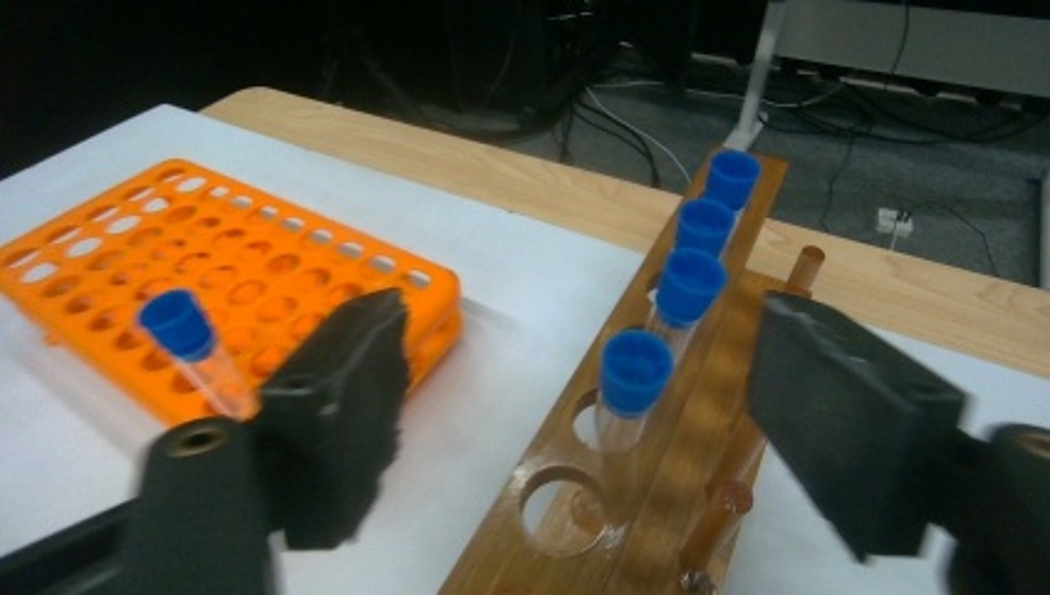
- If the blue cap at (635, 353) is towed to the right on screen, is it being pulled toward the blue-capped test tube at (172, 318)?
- no
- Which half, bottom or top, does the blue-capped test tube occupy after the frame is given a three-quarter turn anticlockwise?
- top
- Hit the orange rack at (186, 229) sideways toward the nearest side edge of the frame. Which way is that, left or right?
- left
